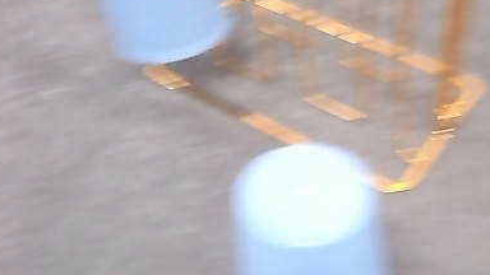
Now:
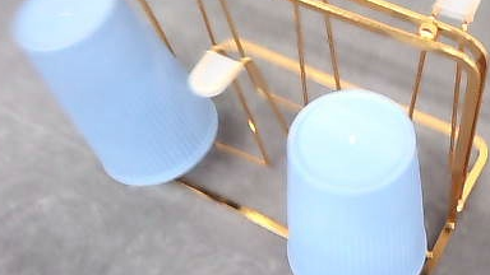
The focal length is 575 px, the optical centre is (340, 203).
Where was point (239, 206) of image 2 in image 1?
[239, 110]
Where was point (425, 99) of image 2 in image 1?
[426, 46]
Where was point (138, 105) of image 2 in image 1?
out of view
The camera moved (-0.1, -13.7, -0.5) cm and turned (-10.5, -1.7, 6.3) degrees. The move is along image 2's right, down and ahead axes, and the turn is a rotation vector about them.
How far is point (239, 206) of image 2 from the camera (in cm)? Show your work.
Same point in image 1: (239, 110)
Lens distortion: small
Corrected for the turn = (239, 110) rotated by (10.5, 1.7, -6.3) degrees = (236, 10)
Disparity in y = 10 - 206 = -196 px
Pixels from centre = 10 - 203 = -193 px
Depth = (focal length * move down - pixels from centre * move ahead) / disparity = (575 * (-13.7) - (-193) * (-0.5)) / (-196) = (-7877.5 - 96.5) / (-196) = -7974 / (-196) = 40.7 cm
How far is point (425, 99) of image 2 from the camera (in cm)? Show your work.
Same point in image 1: (426, 46)
Lens distortion: small
Corrected for the turn = (426, 46) rotated by (10.5, 1.7, -6.3) degrees = (425, -86)
Disparity in y = -86 - 99 = -185 px
Pixels from centre = -86 - 203 = -289 px
Depth = (focal length * move down - pixels from centre * move ahead) / disparity = (575 * (-13.7) - (-289) * (-0.5)) / (-185) = (-7877.5 - 144.5) / (-185) = -8022 / (-185) = 43.4 cm
